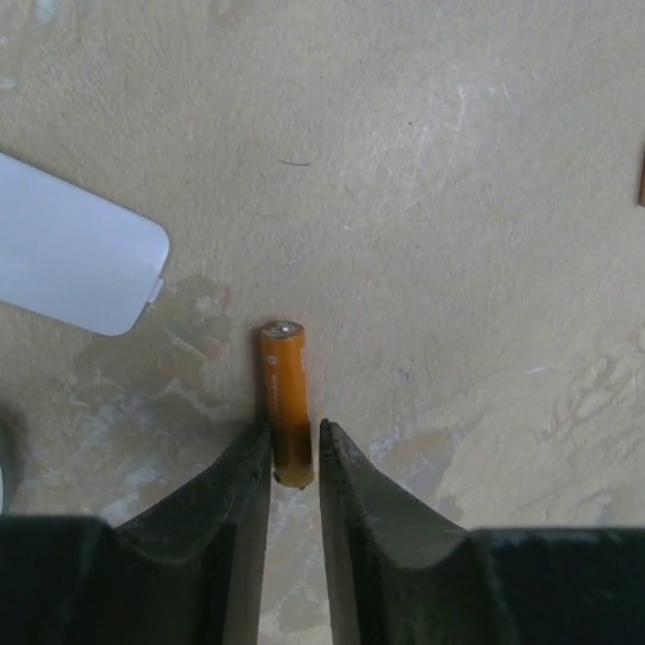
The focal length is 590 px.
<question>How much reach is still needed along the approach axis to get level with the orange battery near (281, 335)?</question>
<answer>0.4 inches forward.</answer>
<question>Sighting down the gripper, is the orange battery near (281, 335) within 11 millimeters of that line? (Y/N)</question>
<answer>N</answer>
